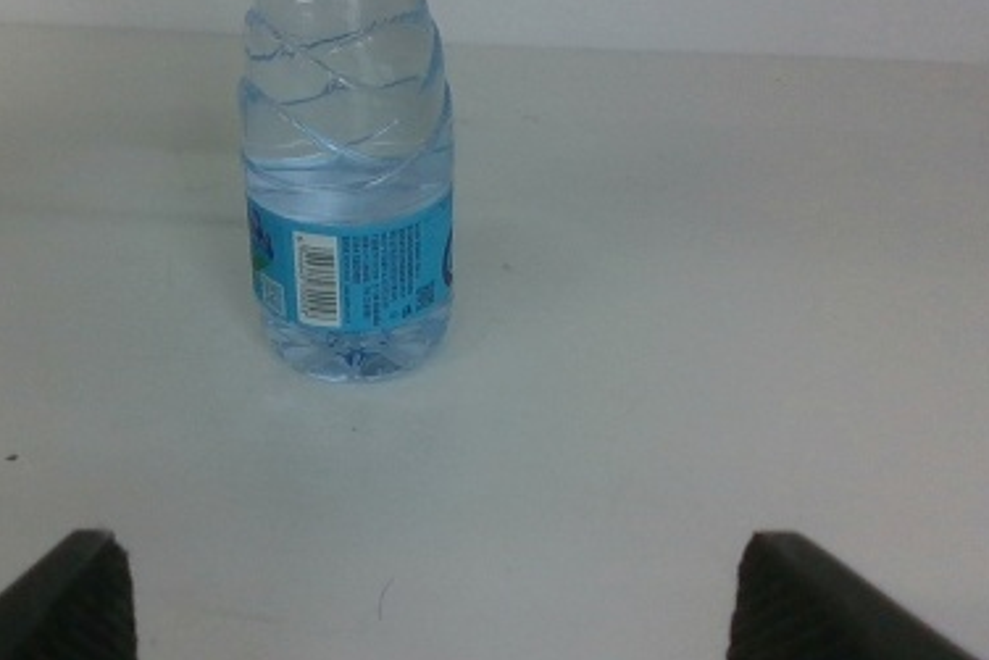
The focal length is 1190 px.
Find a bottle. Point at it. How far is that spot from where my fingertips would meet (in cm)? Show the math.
Where the fingertips would meet: at (438, 611), depth ≈ 11.9 cm
Bottle: at (340, 88), depth ≈ 33.2 cm
Ahead = object depth − fingertip depth = 33.2 − 11.9 = 21.3 cm
Right of the fingertips ≈ -1.5 cm
Down from the fingertips ≈ -8.9 cm
Distance = √(ahead² + right² + down²) = √(21.3² + (-1.5)² + (-8.9)²) = 23.1 cm
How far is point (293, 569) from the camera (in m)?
0.33
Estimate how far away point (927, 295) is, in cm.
43.6
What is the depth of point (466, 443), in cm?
37.2
